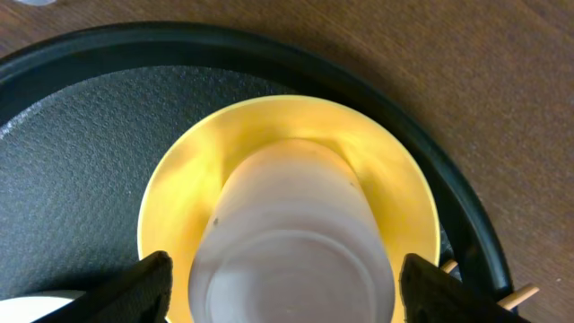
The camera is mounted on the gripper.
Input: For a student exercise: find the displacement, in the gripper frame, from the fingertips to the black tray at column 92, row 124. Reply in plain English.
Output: 10.8 centimetres to the left, 2.2 centimetres up and 8.3 centimetres forward in the hand's frame.
